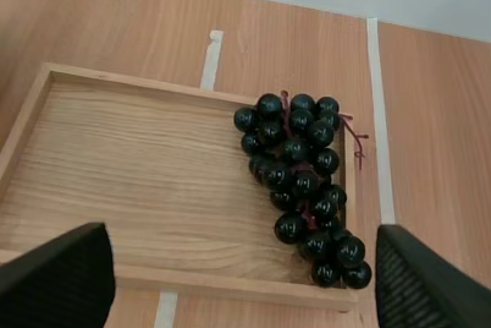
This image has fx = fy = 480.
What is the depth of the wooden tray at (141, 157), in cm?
37.5
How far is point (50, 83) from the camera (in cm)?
38.0
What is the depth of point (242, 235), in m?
0.353
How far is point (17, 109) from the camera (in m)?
0.379
